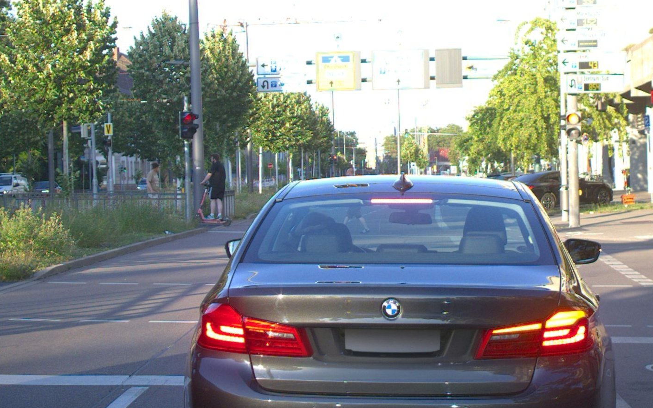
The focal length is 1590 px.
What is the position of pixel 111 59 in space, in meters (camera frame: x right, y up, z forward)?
(-4.91, 3.29, 36.36)

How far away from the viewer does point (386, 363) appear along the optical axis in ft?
20.0

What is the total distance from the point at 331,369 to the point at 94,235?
2261 centimetres

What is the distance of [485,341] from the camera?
239 inches

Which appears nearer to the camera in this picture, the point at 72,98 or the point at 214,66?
the point at 72,98

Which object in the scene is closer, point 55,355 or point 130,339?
point 55,355

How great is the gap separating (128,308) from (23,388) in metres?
6.17

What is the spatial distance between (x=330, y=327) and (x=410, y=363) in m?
0.34

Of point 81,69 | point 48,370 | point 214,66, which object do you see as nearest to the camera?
point 48,370

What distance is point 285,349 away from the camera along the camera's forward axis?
617 cm

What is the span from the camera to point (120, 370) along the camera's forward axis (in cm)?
1201

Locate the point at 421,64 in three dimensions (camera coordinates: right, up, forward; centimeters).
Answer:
(455, 667, 7633)

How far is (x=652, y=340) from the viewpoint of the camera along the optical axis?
1423cm

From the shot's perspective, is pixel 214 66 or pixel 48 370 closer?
pixel 48 370

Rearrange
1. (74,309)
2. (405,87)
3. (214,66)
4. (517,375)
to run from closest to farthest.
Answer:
(517,375), (74,309), (214,66), (405,87)

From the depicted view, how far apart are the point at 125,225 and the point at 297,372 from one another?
2448cm

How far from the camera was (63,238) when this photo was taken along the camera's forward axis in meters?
23.9

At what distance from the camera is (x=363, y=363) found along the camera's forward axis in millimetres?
6124

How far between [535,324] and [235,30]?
2318 inches

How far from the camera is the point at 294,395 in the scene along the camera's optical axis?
6.07 metres

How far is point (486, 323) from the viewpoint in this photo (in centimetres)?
605

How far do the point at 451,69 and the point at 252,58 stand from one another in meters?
15.2

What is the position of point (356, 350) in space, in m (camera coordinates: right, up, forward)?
(0.11, -0.57, 6.19)
